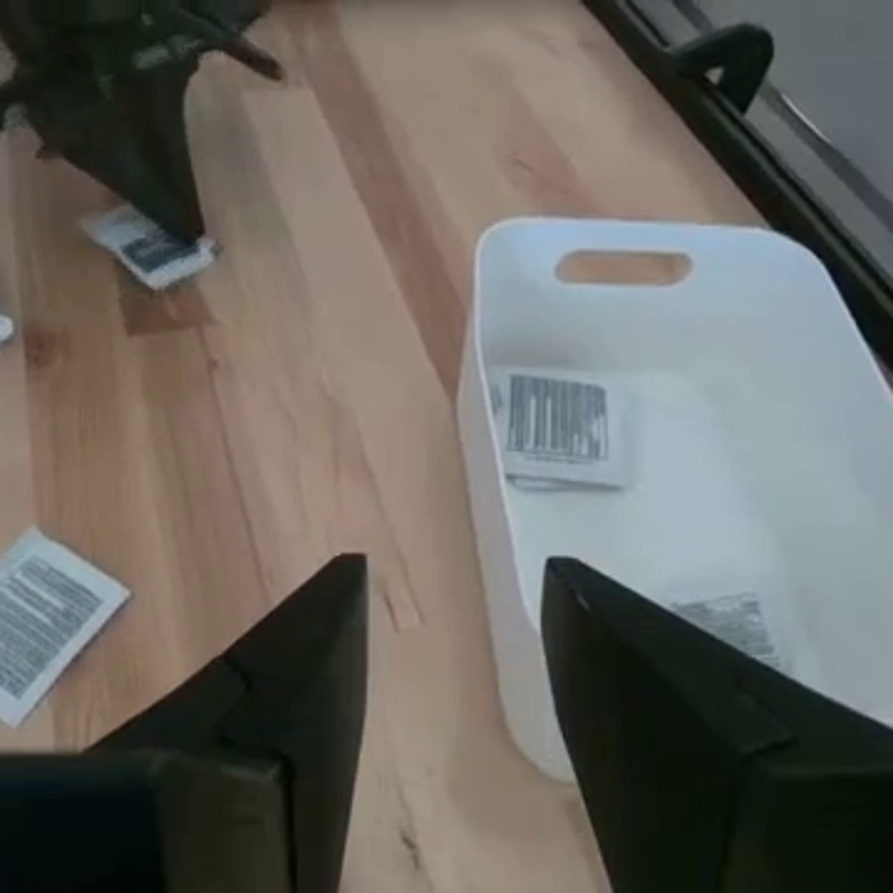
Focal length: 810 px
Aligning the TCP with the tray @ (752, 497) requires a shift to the right.
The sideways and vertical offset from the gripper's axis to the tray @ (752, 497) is 14.3 cm right and 8.4 cm down.
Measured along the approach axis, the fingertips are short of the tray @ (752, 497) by 21.4 cm.
